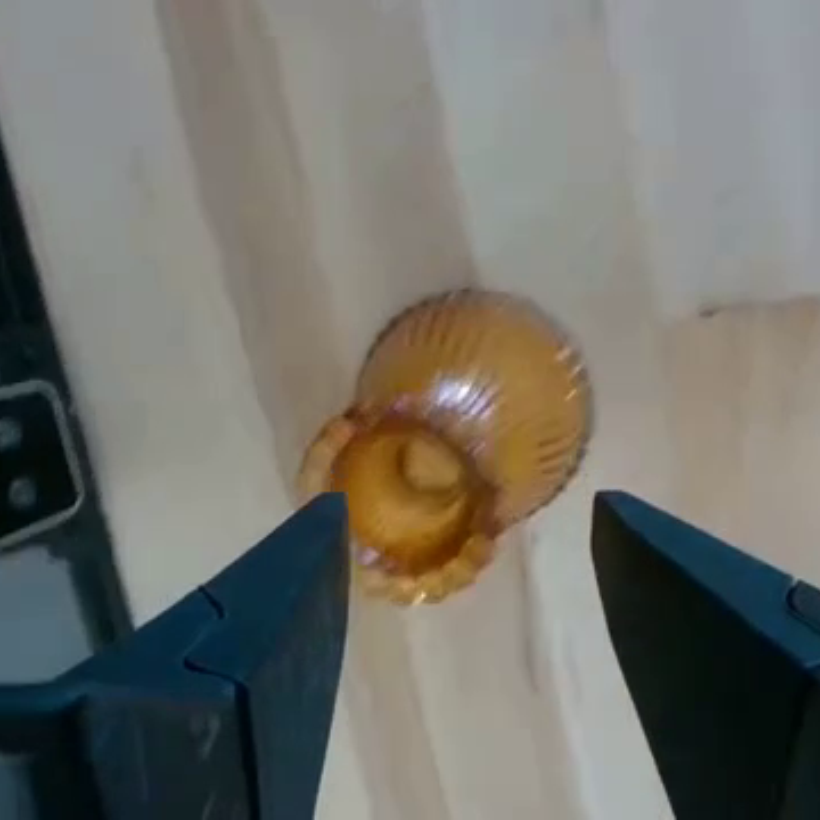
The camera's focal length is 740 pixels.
<question>From this vantage point, how far off is the narrow-necked amber holder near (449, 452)? Use cm. Round it.</question>
<answer>13 centimetres</answer>
